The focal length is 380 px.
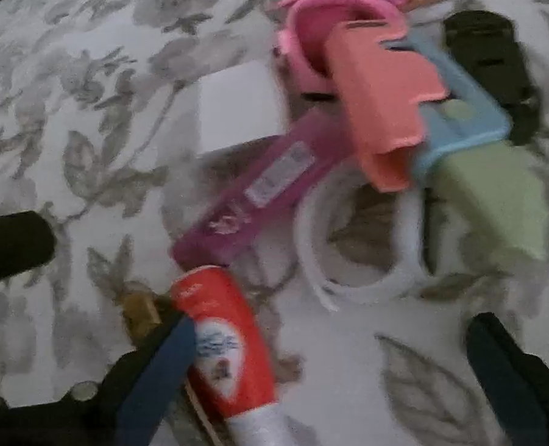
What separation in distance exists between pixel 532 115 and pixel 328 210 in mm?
89

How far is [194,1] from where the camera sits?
0.231 metres

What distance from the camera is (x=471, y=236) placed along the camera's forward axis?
0.127 meters

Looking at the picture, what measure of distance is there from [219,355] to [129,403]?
48mm

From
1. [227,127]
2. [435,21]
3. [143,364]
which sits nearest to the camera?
[143,364]

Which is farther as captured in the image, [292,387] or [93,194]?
[93,194]

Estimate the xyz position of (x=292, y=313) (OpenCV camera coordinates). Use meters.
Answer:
(0.006, 0.034, 0.137)

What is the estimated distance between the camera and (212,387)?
11.7cm

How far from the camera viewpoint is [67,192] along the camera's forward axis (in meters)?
0.197

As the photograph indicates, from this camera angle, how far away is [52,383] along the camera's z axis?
15.5 centimetres

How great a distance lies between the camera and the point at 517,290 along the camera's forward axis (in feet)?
0.377

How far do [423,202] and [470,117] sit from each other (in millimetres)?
30

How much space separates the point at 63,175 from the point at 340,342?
0.185 meters

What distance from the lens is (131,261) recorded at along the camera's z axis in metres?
0.166

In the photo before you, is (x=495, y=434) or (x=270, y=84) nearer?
(x=495, y=434)

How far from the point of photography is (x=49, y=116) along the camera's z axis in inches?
9.19

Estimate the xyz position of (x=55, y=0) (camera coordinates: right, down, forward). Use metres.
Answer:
(-0.283, -0.264, 0.345)

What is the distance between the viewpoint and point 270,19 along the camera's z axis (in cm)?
20.2

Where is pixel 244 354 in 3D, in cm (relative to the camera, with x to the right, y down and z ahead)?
(-1.1, 4.3, 11.9)

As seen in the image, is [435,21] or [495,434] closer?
[495,434]

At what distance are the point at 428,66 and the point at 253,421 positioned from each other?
130mm

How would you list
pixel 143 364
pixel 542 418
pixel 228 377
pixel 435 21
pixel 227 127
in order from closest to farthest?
1. pixel 542 418
2. pixel 143 364
3. pixel 228 377
4. pixel 227 127
5. pixel 435 21

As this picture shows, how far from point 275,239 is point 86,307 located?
0.331 feet
